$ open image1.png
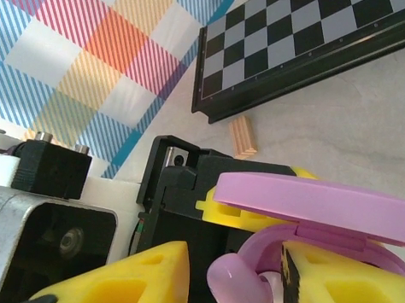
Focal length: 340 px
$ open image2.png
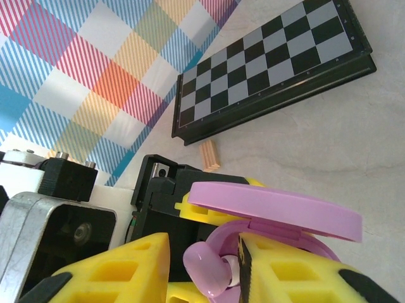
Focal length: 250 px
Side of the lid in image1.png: right.
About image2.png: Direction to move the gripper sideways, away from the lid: left.
